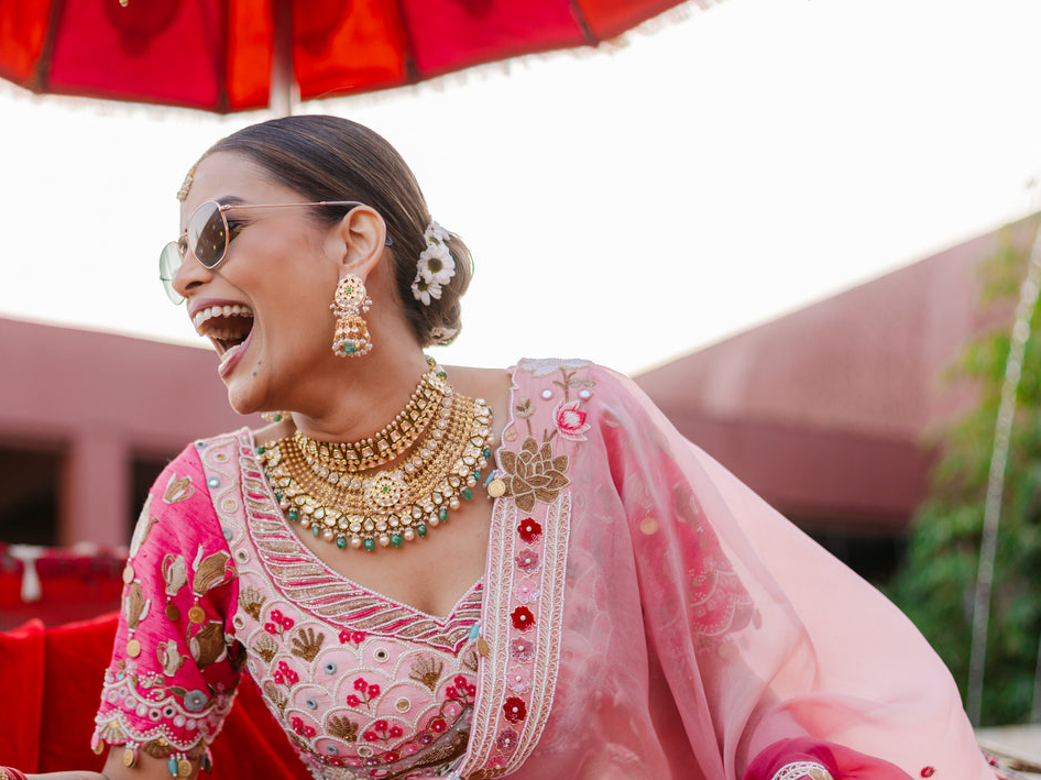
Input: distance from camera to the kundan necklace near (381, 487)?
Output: 1.35m
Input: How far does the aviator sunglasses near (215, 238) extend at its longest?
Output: 0.16m
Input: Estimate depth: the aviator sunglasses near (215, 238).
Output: 1.31m
